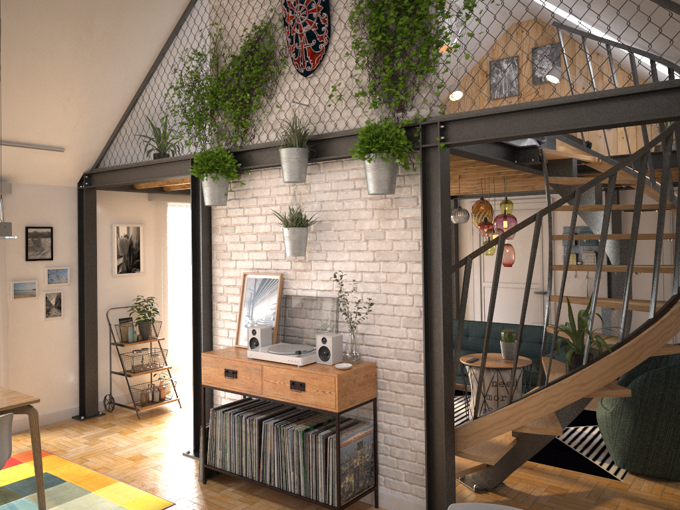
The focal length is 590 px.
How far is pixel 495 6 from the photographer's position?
25.0 feet

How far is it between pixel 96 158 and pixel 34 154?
1.98 feet

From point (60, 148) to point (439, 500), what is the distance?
453 centimetres

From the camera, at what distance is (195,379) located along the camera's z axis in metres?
4.98

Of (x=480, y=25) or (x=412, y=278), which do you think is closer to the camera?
(x=412, y=278)

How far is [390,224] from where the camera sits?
3.89 metres

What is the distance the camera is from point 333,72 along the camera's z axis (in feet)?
13.7

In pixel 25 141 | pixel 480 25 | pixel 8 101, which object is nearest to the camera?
pixel 8 101

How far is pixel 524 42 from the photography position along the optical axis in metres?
8.11

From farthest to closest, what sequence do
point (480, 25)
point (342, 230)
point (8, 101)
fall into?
point (480, 25)
point (8, 101)
point (342, 230)

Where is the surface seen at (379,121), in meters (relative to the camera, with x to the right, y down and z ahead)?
(0.26, -0.73, 3.92)

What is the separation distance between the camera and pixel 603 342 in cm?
346

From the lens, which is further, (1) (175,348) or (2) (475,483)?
(1) (175,348)

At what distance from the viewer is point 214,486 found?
14.1ft

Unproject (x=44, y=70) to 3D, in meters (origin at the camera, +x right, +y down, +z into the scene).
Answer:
(-2.44, -1.32, 4.86)

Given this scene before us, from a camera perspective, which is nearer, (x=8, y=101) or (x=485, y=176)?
(x=8, y=101)

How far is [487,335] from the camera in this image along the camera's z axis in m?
3.66

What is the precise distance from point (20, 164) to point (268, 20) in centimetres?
279

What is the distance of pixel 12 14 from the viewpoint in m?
4.35

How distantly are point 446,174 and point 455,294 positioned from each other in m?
5.27

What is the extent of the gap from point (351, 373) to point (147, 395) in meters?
3.34

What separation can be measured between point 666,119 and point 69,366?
5712mm

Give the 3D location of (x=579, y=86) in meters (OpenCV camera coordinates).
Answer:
(3.12, -1.87, 7.67)
